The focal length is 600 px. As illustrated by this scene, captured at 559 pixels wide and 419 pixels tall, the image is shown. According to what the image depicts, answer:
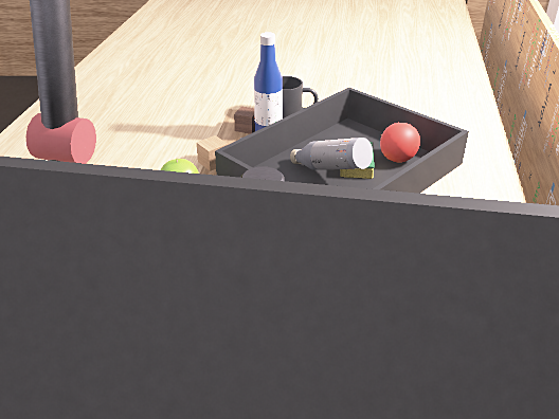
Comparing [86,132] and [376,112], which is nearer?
[86,132]

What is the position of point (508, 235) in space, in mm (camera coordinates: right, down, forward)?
(224, 25, 597)

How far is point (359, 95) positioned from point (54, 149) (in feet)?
2.188

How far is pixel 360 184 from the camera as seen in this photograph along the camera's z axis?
1166mm

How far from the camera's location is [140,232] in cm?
67.4

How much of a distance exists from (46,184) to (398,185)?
62.7cm

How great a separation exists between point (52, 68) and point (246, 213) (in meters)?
0.550

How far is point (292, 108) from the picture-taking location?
53.32 inches

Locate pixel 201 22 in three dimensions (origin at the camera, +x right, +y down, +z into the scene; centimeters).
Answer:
(-25.8, -62.2, 196.2)

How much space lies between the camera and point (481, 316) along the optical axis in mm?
665

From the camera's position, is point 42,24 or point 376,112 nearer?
point 42,24

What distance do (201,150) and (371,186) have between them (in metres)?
0.346

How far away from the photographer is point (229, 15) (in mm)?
2021

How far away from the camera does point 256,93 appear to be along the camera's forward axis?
125.1 centimetres

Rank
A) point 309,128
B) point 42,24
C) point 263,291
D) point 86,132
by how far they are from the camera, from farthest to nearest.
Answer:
point 309,128 > point 86,132 > point 42,24 > point 263,291

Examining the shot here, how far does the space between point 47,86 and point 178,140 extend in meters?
0.370

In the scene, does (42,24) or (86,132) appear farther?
(86,132)

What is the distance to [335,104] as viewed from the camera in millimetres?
1332

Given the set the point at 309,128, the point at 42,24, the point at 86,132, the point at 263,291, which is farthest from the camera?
the point at 309,128

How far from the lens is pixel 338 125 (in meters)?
1.363

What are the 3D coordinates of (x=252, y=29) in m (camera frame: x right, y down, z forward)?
(-0.087, -0.581, 1.907)

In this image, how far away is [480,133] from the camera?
1.341m

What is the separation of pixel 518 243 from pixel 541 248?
2.2cm
